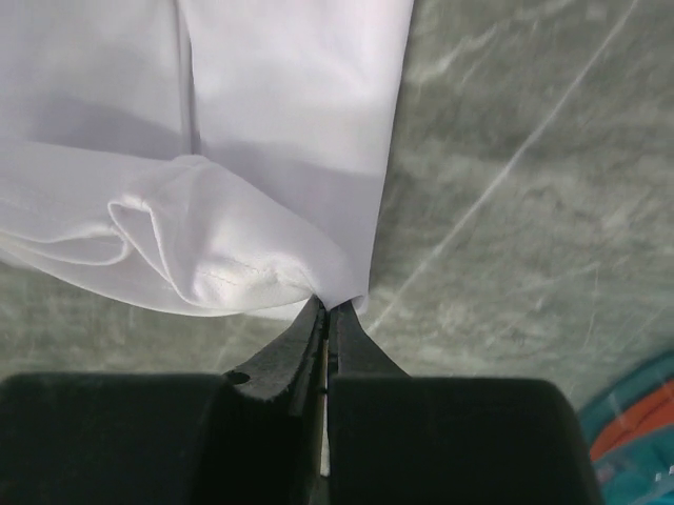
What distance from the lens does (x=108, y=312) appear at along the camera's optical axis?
0.300m

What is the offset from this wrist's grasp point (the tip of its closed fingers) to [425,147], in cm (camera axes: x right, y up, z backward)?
(4.7, 7.2, -6.6)

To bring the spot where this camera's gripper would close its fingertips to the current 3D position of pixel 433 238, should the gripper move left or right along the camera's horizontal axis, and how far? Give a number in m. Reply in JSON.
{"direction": "right", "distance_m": 0.057}

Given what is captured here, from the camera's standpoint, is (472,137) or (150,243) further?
(472,137)

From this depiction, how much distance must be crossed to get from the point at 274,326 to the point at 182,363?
0.089 metres

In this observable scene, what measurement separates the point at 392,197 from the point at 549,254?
0.323 feet

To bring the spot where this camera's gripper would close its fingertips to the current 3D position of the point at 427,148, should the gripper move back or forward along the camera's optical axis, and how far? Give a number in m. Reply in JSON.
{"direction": "forward", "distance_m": 0.066}

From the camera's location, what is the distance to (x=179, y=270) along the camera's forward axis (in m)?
0.137

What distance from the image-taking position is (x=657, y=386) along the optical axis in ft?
0.919

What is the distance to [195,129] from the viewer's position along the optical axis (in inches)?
8.60

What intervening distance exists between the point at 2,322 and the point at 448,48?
0.368 m

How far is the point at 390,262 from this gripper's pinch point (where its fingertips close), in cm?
11.0

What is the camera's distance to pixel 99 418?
32 mm

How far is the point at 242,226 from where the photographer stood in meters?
0.137

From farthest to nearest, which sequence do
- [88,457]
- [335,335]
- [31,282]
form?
[31,282] > [335,335] > [88,457]

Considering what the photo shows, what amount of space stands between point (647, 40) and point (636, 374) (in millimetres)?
215

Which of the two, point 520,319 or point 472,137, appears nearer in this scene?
point 472,137

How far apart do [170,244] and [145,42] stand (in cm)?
12.3

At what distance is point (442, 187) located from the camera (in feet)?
0.740

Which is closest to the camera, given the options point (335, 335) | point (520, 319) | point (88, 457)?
point (88, 457)

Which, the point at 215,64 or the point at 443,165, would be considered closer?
the point at 215,64

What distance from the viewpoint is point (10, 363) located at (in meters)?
0.342

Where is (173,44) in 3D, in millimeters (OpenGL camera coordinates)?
(-82, 98, -196)

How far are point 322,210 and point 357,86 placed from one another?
6.7 centimetres

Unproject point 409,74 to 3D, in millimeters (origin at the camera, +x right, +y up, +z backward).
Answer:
(30, 84, -197)

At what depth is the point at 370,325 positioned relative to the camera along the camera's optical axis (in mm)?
282

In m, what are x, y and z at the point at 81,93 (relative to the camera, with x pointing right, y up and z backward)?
(-0.138, 0.083, -0.215)
